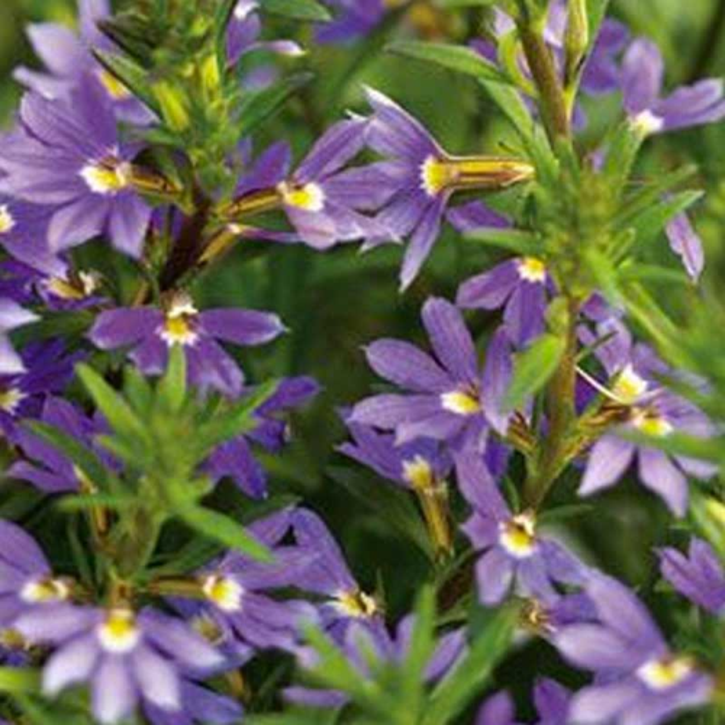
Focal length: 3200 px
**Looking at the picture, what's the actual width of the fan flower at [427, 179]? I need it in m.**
0.017 metres

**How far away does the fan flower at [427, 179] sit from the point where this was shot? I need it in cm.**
34.5 centimetres

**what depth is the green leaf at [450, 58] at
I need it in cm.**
34.0 centimetres

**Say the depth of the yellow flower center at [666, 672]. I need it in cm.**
30.4 centimetres

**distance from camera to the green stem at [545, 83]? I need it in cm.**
33.2 centimetres

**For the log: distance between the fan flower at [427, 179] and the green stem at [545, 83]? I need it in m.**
0.020 metres

